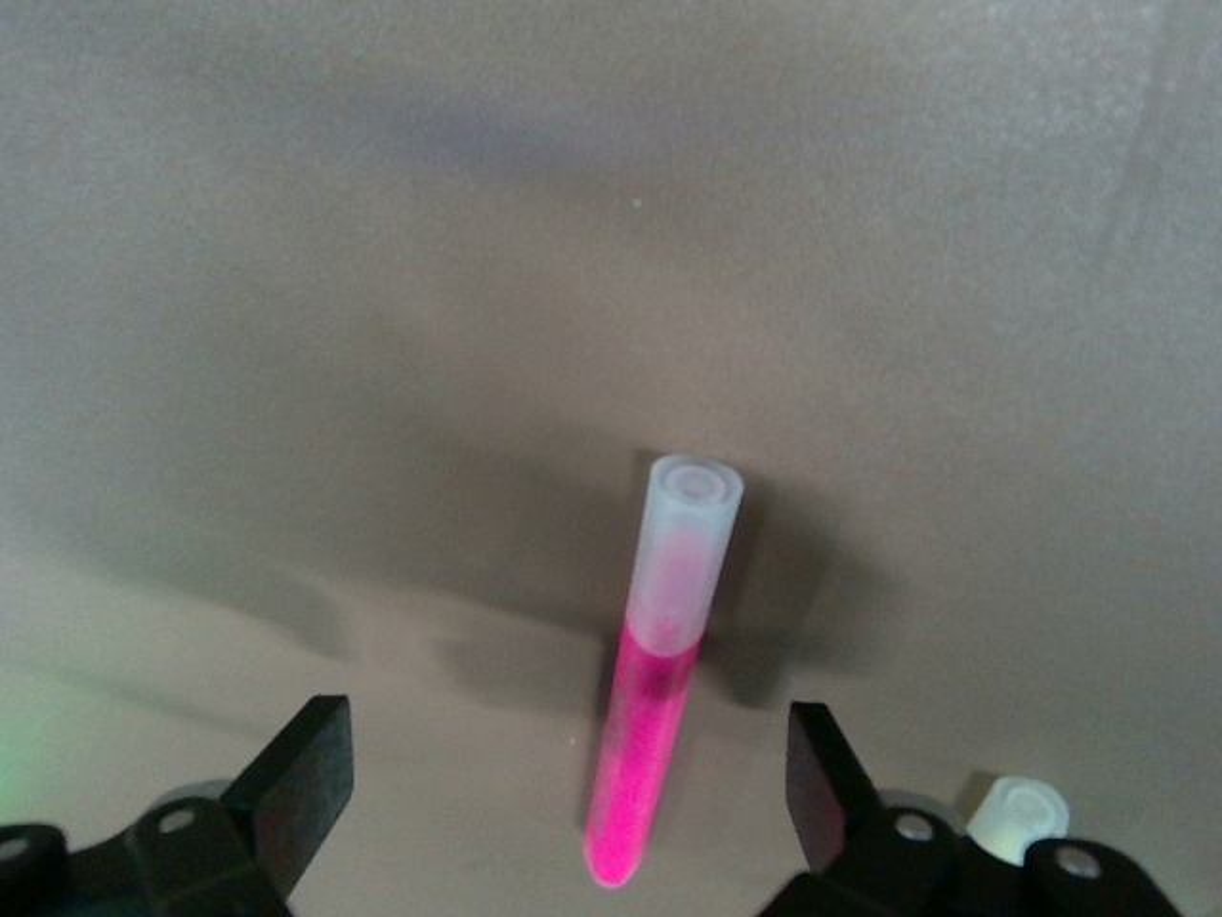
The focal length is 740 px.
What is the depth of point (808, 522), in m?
0.13
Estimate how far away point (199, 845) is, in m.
0.10
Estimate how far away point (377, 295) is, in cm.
11.8
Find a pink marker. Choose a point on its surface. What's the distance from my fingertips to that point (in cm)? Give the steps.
Where the fingertips would meet: pixel (569, 746), depth ≈ 16.4 cm
Pink marker: pixel (659, 679), depth ≈ 14.4 cm
Forward = object depth - fingertip depth = 14.4 - 16.4 = -2.0 cm
Right of the fingertips ≈ 1.9 cm
Down from the fingertips ≈ -2.1 cm
Total distance = sqrt(forward^2 + right^2 + down^2) = sqrt((-2.0)^2 + 1.9^2 + (-2.1)^2) = 3.5 cm
